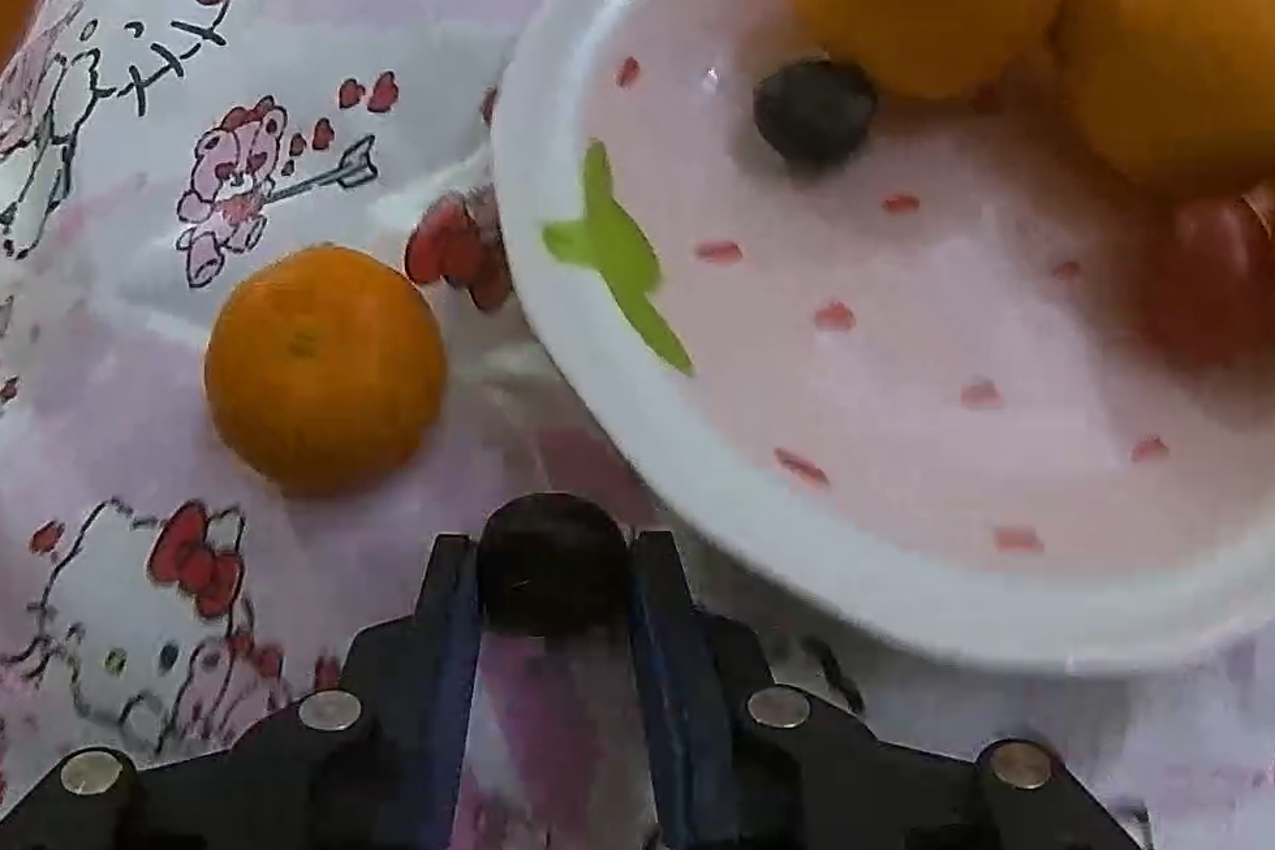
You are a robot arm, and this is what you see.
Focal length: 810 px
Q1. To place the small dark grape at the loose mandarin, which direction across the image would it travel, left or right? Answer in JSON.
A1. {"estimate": "left"}

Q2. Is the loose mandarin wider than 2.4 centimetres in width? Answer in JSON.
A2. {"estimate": true}

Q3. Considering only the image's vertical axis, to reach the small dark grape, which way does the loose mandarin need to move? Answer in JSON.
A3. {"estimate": "down"}

